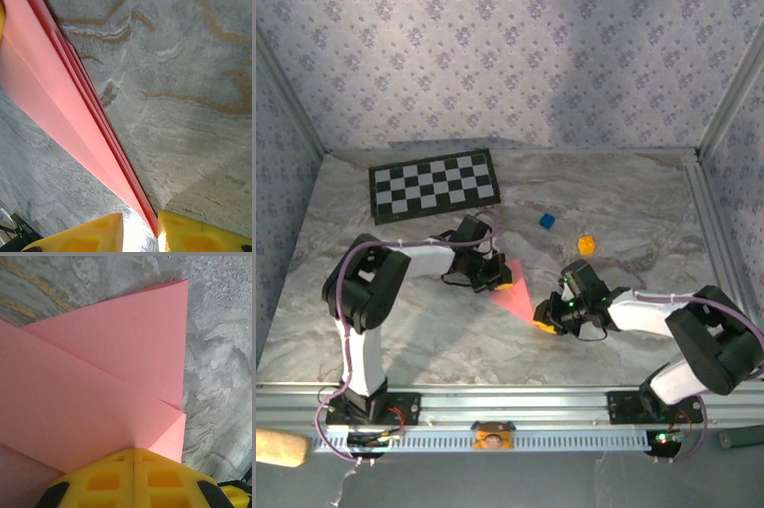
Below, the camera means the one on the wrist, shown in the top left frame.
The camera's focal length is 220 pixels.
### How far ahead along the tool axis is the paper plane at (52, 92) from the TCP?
~3.7 centimeters.

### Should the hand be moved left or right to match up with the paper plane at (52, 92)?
Left.

